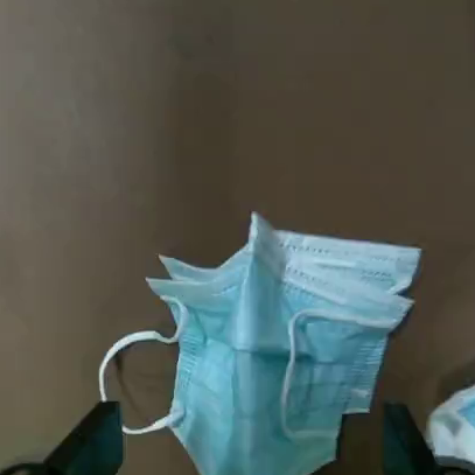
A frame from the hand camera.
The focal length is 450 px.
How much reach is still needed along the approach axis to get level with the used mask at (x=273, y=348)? 0.039 m
